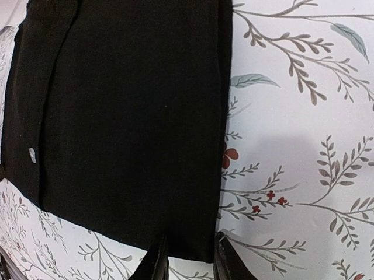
How far is the shirt at pixel 128,117 beyond where the jaws currently end, along the gripper axis (inches)?
1.8

Please state the horizontal and vertical adjustment that aligns the gripper's axis with the shirt at pixel 128,117. Give it in inches.
left by 1.4, then up by 2.0

